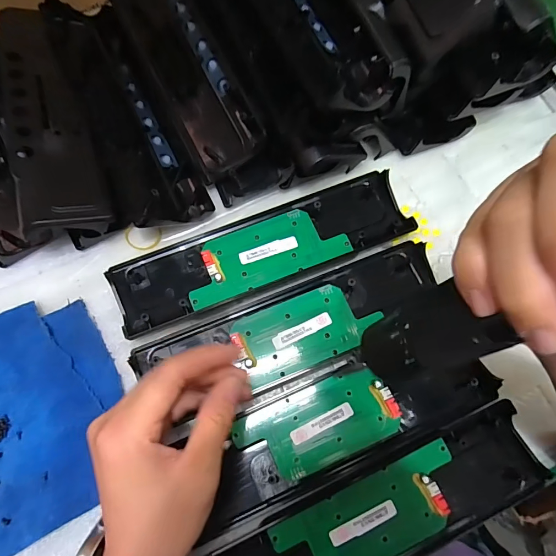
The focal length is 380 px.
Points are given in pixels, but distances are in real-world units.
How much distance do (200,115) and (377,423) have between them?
0.297m

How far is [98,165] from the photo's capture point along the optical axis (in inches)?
12.54

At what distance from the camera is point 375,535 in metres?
0.248

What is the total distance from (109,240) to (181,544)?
24.1 cm

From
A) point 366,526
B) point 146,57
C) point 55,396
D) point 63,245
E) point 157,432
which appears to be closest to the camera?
point 157,432

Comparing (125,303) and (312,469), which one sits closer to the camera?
(312,469)

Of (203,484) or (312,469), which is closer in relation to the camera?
(203,484)

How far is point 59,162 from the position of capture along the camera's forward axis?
30.7 cm

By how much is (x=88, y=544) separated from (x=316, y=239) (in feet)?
0.845

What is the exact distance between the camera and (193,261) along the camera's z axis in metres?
0.321

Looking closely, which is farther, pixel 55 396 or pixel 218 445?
pixel 55 396

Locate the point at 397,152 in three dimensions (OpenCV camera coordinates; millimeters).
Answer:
(108, -112, 368)

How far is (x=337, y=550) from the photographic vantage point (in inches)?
9.57

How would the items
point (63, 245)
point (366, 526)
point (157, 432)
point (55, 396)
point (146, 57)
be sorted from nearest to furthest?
point (157, 432) < point (366, 526) < point (55, 396) < point (63, 245) < point (146, 57)

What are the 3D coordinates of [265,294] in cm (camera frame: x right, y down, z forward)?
(-1.1, 1.6, 31.9)

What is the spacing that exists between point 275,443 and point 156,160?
0.258m

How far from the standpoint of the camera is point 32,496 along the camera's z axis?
0.249 m

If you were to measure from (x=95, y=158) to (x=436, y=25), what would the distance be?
284 millimetres

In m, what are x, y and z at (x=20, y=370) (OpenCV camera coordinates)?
(-0.197, 0.072, 0.279)

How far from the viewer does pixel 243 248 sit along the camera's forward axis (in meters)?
0.319

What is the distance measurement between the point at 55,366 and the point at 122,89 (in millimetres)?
258

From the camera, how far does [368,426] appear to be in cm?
27.1

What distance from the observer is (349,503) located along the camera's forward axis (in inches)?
9.96
